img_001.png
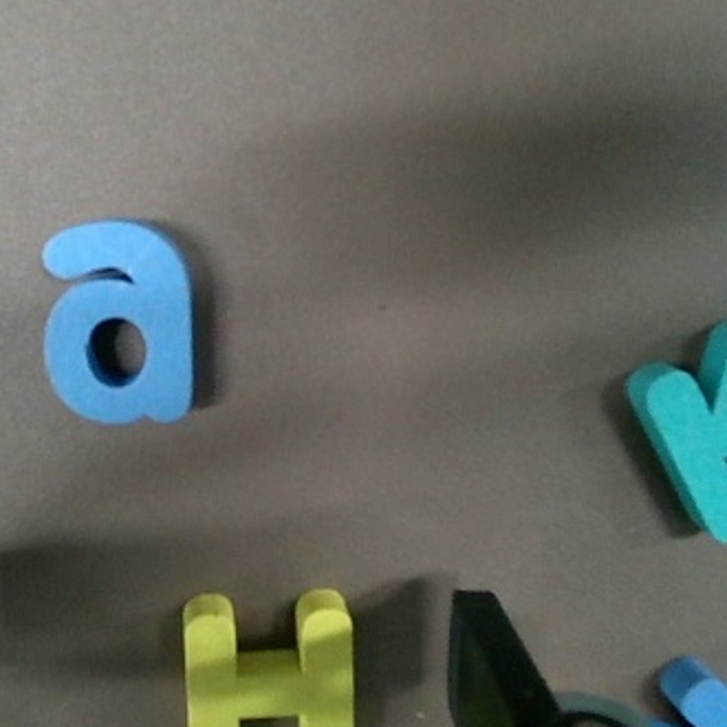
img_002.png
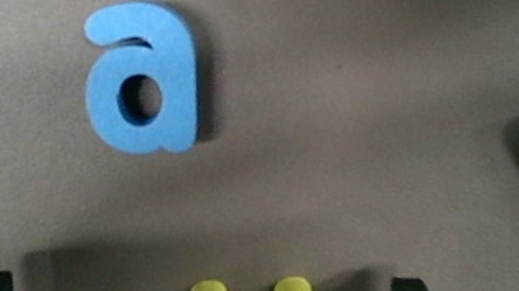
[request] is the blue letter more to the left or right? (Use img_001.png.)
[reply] left
